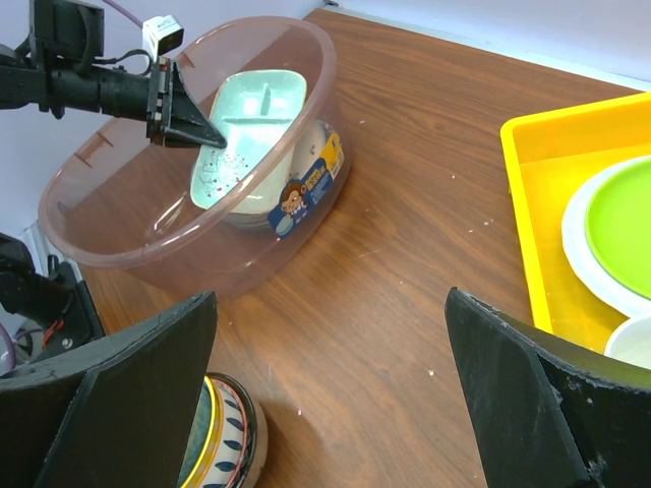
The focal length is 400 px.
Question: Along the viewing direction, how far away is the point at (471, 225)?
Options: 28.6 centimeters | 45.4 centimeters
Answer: 45.4 centimeters

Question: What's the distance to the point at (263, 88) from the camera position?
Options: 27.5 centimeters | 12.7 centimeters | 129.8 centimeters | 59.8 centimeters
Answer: 59.8 centimeters

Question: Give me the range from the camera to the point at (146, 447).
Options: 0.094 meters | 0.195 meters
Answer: 0.094 meters

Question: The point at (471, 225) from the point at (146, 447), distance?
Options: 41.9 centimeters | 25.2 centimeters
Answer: 41.9 centimeters

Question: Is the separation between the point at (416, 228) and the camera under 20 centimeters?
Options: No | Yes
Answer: No

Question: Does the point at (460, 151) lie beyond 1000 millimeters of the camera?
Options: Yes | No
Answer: No

